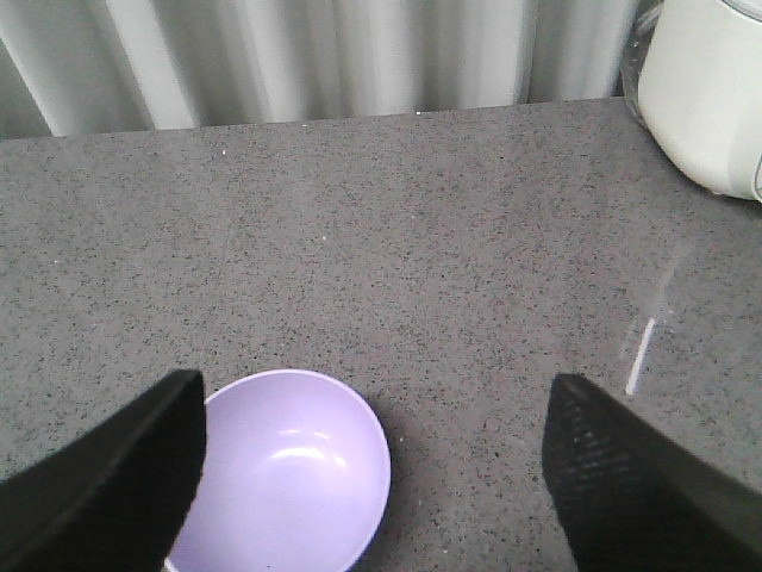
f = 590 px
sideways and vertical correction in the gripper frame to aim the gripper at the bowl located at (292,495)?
Left: 5.4 centimeters / down: 19.7 centimeters
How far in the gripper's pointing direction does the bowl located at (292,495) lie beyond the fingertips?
About 19.7 centimeters
